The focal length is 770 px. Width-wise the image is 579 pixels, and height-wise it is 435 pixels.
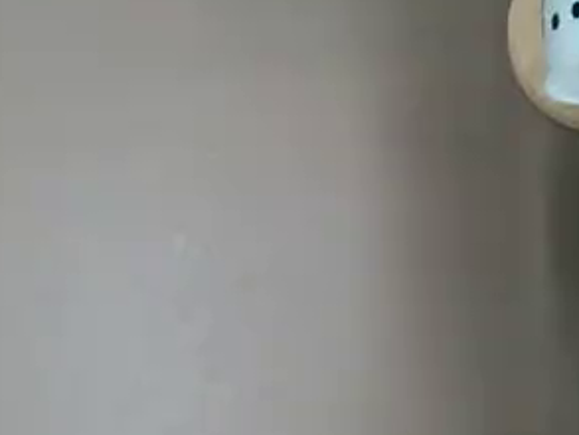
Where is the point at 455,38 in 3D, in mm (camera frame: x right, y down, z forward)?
(127, -136, 593)

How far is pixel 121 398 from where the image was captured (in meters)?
0.618

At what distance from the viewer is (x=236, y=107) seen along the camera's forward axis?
0.599 meters

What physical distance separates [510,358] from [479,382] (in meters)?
0.032

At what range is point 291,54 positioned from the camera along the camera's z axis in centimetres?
59.5

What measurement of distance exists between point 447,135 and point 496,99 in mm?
46

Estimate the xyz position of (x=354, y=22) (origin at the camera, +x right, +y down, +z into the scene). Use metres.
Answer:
(0.050, -0.148, 0.593)

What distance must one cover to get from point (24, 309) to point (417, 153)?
1.103 ft

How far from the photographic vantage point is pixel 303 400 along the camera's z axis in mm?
617

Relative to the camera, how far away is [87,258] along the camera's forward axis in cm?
60.8

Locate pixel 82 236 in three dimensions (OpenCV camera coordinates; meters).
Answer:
(-0.164, 0.015, 0.607)

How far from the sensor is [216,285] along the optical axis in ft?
2.000

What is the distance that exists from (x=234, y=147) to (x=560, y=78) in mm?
262

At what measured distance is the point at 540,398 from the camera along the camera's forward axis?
2.022 ft

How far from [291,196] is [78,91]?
18.4 cm

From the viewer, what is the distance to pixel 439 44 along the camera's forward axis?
0.594 meters

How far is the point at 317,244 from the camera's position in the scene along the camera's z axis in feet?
1.990

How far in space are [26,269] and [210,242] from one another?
0.489 ft
